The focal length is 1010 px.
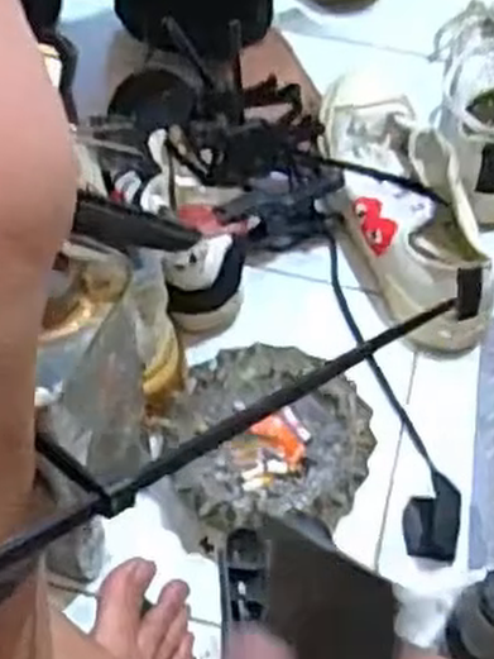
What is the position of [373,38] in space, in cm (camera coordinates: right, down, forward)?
(12.5, -28.4, 101.1)

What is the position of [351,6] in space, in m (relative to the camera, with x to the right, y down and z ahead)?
(0.105, -0.318, 1.023)

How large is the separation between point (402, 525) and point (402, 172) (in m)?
0.299

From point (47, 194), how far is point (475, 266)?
0.671 meters

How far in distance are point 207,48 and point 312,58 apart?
174 millimetres

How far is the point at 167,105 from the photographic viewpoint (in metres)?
0.857

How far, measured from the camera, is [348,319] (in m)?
0.802

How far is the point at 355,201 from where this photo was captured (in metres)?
0.819

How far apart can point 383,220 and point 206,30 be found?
0.217 meters

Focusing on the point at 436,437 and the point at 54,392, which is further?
the point at 436,437

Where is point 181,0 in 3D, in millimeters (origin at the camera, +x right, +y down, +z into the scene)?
(-53, -264, 835)

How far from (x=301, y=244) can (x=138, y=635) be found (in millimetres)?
362

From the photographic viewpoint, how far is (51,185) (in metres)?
0.114

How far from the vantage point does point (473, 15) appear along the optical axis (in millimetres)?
952

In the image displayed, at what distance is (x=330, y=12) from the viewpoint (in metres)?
1.019

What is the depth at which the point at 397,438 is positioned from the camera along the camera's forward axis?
73.0 cm

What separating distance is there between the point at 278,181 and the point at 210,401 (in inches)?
9.15

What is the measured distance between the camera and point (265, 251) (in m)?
0.828

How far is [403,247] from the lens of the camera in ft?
2.558

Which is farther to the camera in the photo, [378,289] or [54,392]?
[378,289]
